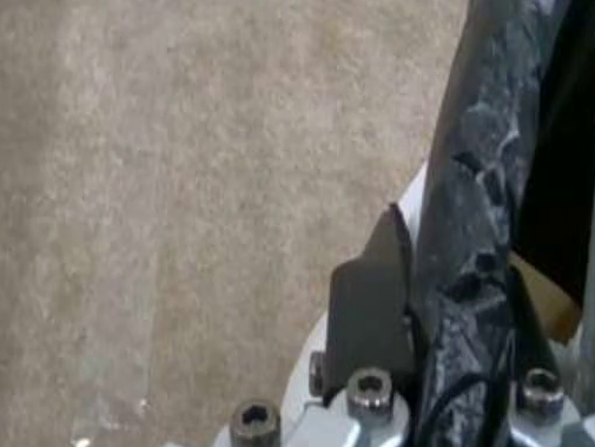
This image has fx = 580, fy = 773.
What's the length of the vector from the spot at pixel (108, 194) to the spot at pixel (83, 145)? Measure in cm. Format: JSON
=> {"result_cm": 4.7}
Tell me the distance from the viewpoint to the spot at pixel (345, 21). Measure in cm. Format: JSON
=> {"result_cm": 63.5}
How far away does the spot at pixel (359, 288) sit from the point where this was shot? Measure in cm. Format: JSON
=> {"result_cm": 11.8}
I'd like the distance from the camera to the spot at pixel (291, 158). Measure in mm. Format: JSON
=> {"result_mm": 549}
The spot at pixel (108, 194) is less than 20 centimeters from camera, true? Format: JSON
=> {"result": false}
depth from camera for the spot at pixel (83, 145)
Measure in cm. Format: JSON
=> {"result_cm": 53.4}
